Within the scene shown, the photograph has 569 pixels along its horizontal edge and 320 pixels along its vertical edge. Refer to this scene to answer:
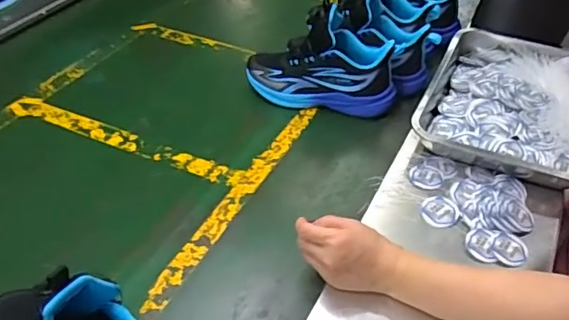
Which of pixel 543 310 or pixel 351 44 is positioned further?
pixel 351 44

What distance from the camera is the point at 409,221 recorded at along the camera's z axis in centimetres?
65.1

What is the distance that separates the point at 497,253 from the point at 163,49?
2.321 ft

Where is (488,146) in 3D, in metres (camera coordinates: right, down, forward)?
(0.281, -0.018, 0.698)

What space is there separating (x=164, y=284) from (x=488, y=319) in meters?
0.36

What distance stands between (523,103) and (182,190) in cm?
51.5

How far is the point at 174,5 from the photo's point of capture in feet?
3.87

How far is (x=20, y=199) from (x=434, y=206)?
55.2cm

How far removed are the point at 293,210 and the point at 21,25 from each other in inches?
26.74

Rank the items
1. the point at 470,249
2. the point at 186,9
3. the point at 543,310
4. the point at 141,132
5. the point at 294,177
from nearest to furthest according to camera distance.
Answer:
the point at 543,310 < the point at 470,249 < the point at 294,177 < the point at 141,132 < the point at 186,9

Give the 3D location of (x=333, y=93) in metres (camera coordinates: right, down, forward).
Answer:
(0.081, -0.102, 0.828)

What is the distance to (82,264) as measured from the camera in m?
0.66

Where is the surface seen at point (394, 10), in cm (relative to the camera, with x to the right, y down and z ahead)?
(19.8, -26.2, 93.7)

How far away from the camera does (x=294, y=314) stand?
578 mm

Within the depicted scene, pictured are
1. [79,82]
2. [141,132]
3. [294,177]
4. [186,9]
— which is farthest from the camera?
[186,9]

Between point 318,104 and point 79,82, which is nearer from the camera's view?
point 318,104

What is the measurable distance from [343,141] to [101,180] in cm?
35.5

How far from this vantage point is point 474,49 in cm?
89.8

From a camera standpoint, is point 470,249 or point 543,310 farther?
point 470,249

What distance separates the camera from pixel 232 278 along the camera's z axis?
627mm

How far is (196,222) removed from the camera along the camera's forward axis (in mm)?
703

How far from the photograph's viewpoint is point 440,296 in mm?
527

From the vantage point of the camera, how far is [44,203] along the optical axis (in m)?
0.74
